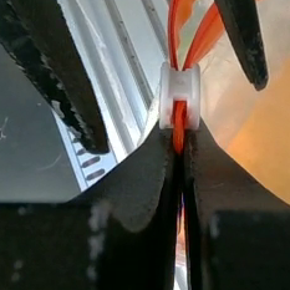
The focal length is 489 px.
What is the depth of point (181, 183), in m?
0.11
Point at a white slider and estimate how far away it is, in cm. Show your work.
Location: (178, 97)
Edge pixels: (160, 96), (199, 96)
Size in pixels = 199 − 160 = 39 px
Physical size ≈ 1.1 cm
Distance = focal length × physical size ÷ size in pixels = 489 × 1.1 ÷ 39 = 13.8 cm
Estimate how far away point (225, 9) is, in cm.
11.9
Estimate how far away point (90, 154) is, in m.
0.41
